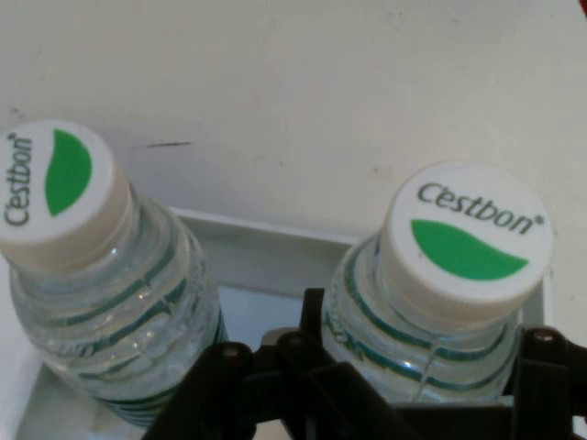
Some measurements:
- How far does the camera sit from the point at (84, 288)?
[A] 0.085 m
[B] 0.134 m
- B
- Relative to the camera, is the point at (345, 334) nearer than the point at (451, 249)?
[A] Yes
[B] No
- B
- What is the distance between the point at (40, 245) and the point at (451, 249), measured point to point?
[A] 0.036 m
[B] 0.054 m
[C] 0.082 m
[D] 0.024 m
- C
- does the point at (92, 171) exceed 0.07 m in distance from the camera
[A] No
[B] Yes
- B
- So how far away from us is the point at (40, 245) in this picture?
[A] 0.113 m
[B] 0.052 m
- A
- Distance between the point at (38, 150) and the point at (345, 334) please
[A] 0.083 m
[B] 0.018 m
[C] 0.038 m
- A
